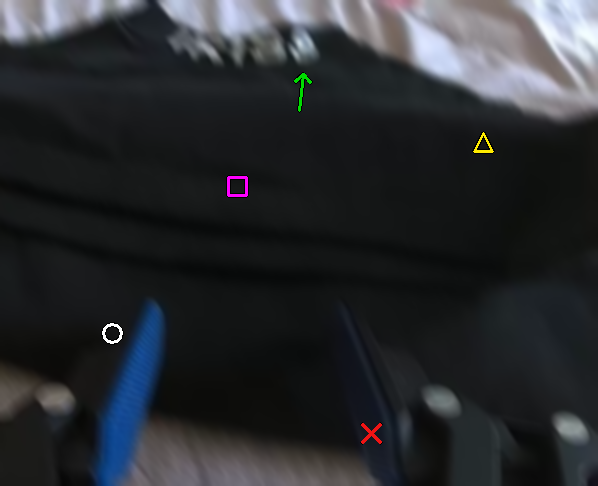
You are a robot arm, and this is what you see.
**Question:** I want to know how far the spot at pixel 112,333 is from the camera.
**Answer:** about 14.0 cm

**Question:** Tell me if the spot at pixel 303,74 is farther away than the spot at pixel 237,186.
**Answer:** yes

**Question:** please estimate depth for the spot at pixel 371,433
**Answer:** about 8.5 cm

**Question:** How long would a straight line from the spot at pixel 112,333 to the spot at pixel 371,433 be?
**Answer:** about 9.4 cm

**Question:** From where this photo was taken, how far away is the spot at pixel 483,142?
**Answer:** about 15.3 cm

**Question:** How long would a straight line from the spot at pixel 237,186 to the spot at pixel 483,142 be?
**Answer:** about 9.1 cm

